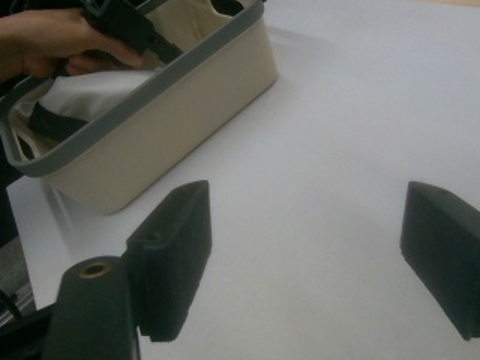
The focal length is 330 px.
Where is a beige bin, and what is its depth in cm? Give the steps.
Pixel: (108, 161)
Edges: (26, 174), (263, 21)
Span in pixels = sqrt((263 - 26)^2 + (174 - 21)^2) = 282 px
Actual span: about 24.3 cm
Depth = focal length * actual span / span in pixels = 330 * 24.3 / 282 = 28.4 cm
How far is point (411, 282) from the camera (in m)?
0.19
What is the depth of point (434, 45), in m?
0.32
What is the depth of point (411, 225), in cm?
9.5
